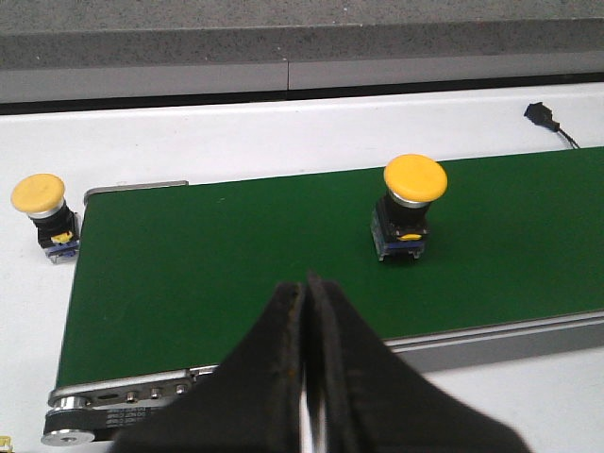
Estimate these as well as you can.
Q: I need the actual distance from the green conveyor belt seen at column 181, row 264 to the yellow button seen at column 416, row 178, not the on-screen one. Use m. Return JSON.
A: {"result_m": 0.170}
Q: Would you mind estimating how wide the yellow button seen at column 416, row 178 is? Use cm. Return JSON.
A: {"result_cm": 3.9}
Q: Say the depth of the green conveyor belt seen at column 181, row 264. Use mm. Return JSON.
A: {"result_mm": 324}
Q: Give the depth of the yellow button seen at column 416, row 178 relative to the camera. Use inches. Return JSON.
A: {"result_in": 11.4}
